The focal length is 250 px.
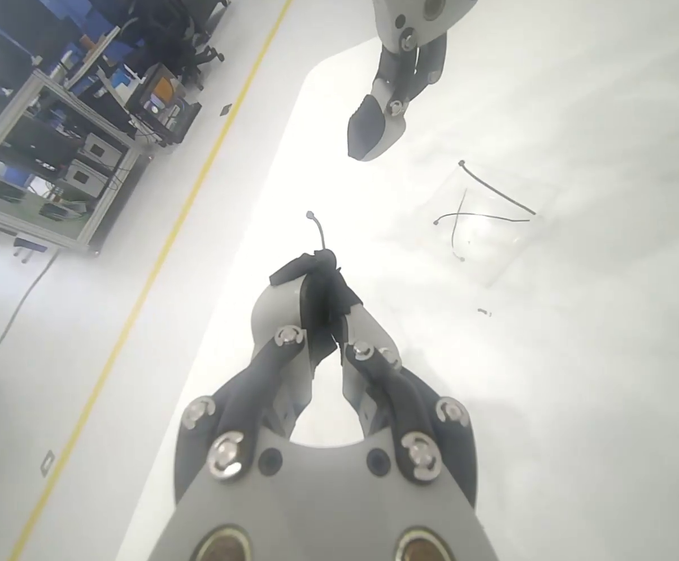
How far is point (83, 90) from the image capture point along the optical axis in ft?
7.004

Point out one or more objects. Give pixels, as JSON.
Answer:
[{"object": "thin black zip tie", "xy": [310, 214]}, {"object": "clear plastic bag", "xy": [505, 253]}]

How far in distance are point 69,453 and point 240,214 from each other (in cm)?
185.8

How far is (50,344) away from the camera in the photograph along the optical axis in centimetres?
214.6

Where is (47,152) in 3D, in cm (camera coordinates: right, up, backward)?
(-254.1, 110.3, -208.1)

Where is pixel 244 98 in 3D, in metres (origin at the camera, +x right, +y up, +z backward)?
(-0.831, 1.581, -2.177)

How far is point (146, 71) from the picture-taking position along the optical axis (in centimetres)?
251.9

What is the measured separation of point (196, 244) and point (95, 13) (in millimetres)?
2526

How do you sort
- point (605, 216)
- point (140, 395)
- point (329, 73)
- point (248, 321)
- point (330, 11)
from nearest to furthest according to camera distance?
point (605, 216), point (248, 321), point (329, 73), point (140, 395), point (330, 11)

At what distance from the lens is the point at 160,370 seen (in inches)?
55.49

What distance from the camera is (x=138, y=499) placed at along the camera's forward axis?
1145 millimetres

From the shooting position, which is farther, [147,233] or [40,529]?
[147,233]

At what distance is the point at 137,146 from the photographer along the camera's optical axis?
2549mm

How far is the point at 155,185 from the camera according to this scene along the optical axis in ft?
7.856

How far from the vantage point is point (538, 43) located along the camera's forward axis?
0.334m

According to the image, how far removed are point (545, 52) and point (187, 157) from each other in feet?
8.942

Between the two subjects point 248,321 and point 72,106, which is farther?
point 72,106

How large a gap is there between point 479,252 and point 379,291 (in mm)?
113
